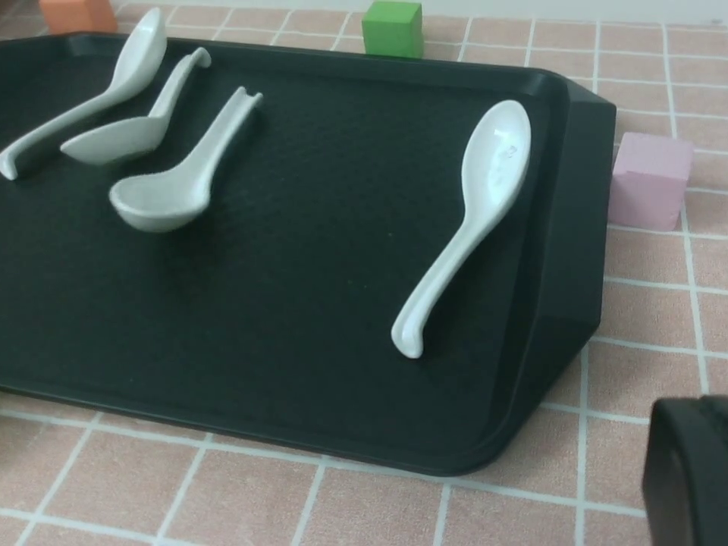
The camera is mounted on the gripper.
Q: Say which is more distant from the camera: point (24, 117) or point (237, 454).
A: point (24, 117)
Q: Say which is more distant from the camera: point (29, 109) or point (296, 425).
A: point (29, 109)
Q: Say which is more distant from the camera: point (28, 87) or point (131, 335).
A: point (28, 87)
